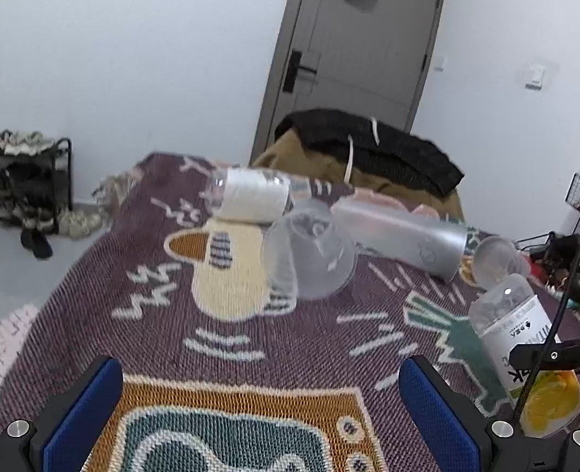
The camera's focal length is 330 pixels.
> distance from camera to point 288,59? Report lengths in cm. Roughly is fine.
~157 centimeters.
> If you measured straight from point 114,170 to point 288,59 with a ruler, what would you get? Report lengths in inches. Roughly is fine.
~45 inches.
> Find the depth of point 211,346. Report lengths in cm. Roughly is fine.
~23 centimeters.
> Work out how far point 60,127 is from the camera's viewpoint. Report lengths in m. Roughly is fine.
~1.46 meters.
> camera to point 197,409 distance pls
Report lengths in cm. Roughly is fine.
~18 centimeters.
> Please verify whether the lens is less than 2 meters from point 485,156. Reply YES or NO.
YES.
